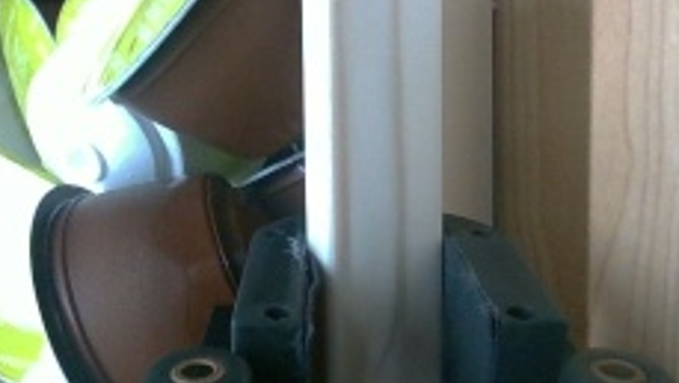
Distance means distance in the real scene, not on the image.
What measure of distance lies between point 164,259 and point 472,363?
0.047m

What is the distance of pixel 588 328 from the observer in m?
0.119

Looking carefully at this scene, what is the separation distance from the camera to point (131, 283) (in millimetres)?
95

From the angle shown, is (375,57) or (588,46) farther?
(588,46)

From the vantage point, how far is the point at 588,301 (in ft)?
0.389

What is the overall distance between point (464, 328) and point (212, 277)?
37mm

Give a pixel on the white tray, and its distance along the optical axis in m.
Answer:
[372, 117], 0.086 m

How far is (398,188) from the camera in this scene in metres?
0.088

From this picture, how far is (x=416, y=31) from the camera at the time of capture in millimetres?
88

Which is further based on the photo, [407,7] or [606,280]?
[606,280]

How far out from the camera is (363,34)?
8.6 cm

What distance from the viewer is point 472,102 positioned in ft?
0.413

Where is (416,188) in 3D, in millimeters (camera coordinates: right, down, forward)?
(10, 0, 89)

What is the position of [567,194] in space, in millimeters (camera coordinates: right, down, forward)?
(43, 1, 124)

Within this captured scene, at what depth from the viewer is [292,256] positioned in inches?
3.44

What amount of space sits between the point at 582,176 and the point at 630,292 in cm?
2.3

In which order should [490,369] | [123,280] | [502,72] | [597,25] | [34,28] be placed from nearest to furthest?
[490,369], [123,280], [597,25], [502,72], [34,28]
